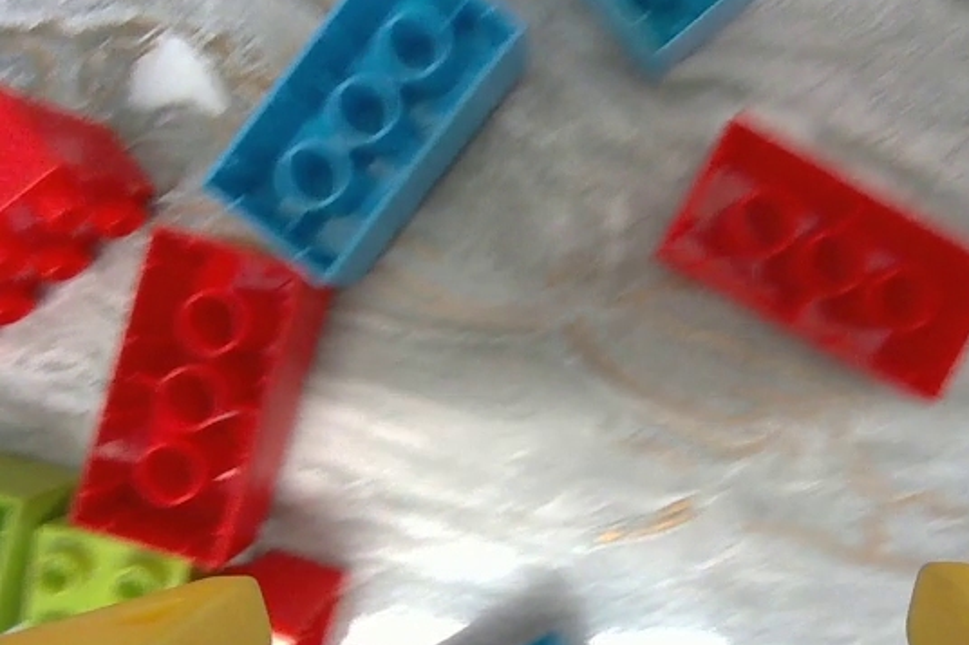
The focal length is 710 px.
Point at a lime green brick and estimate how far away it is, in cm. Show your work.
Pixel: (82, 571)
Opposite edges: (28, 572), (190, 572)
Apparent size = 190 - 28 = 162 px
True size ≈ 3.3 cm
Distance = focal length * true size / apparent size = 710 * 3.3 / 162 = 14.5 cm
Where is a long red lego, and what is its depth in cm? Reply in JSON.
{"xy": [75, 192], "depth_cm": 13.5}
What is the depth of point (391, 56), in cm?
13.6
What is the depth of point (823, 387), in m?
0.163
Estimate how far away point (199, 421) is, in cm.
14.1
